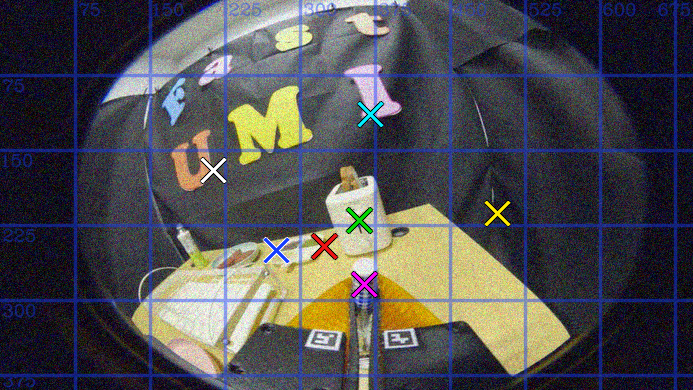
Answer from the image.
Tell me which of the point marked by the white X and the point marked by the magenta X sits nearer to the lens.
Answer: point marked by the magenta X
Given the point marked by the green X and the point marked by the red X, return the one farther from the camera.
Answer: point marked by the red X
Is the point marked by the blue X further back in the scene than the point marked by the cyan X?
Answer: No
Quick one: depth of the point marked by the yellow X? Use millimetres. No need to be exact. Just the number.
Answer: 674
